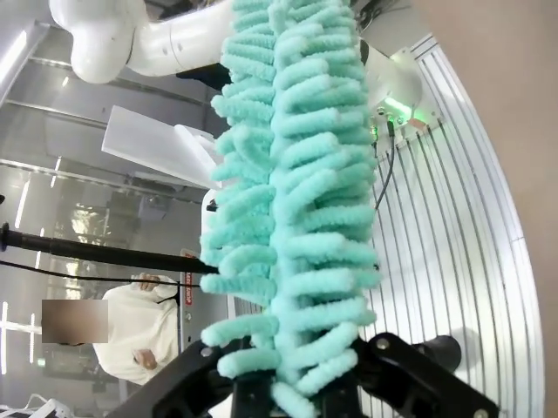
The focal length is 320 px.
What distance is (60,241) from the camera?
0.889ft

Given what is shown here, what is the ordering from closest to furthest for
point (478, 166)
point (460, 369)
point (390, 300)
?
point (460, 369), point (478, 166), point (390, 300)

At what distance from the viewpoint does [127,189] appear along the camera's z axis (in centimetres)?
260.2

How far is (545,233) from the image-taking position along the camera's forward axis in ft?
0.923

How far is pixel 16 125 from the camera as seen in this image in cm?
204.0

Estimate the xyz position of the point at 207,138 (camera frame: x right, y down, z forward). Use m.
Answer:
(-0.203, -0.218, 0.856)

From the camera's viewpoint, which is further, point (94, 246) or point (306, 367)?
point (94, 246)

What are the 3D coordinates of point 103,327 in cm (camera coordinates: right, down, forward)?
(-80.3, 51.4, 121.0)

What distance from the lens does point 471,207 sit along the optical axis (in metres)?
0.503

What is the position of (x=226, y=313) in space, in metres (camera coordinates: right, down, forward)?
(-0.168, 0.311, 0.944)

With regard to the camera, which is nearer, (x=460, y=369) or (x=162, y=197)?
(x=460, y=369)

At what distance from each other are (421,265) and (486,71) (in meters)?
0.380

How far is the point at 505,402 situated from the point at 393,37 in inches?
77.47

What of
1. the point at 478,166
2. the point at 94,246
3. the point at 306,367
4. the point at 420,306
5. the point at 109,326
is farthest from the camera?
the point at 109,326

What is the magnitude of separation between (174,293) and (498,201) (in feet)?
4.473

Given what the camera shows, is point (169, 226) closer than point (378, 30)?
No

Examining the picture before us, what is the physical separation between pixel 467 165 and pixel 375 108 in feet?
0.751

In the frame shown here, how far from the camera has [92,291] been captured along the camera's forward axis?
6.599 feet

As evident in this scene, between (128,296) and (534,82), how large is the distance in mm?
1585

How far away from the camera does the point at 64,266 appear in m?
1.938

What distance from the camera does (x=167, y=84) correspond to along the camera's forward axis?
9.697 ft

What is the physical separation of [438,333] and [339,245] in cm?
54.8

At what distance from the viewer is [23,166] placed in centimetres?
207.1
